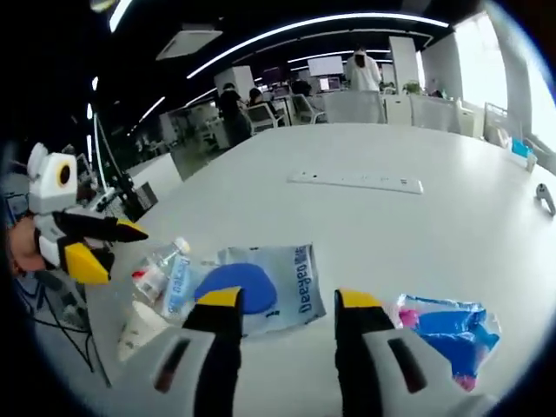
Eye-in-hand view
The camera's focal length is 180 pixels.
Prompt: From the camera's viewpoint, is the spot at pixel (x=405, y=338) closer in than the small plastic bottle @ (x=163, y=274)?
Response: Yep

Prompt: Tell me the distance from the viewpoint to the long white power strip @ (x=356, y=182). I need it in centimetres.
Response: 35.6 cm

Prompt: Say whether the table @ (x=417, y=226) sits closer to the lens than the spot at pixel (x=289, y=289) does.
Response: Nope

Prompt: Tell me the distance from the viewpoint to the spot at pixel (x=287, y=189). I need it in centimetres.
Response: 38.8 cm

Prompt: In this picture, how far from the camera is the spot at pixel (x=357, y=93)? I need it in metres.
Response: 1.042 m

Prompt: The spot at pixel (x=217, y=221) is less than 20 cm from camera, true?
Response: Nope

